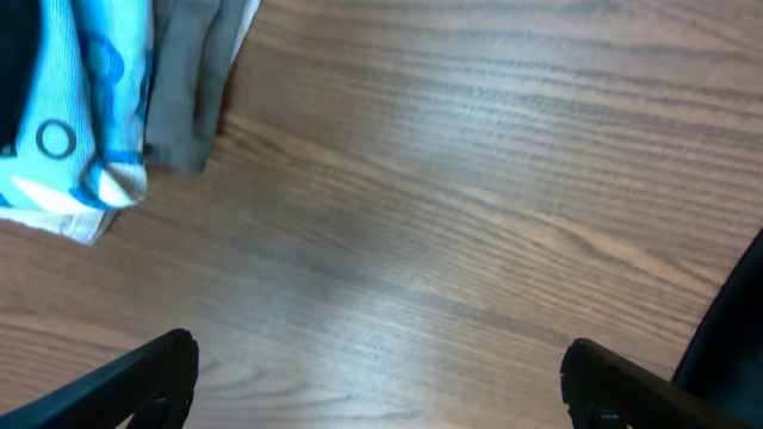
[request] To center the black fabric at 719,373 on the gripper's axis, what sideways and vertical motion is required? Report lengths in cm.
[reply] 23 cm right / 14 cm down
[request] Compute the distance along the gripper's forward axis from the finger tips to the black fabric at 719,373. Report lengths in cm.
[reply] 12 cm
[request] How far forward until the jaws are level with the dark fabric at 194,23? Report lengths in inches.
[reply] 4 in
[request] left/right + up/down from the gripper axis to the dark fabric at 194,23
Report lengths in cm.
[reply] 8 cm left / 7 cm up
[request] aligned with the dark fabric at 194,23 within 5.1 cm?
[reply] no
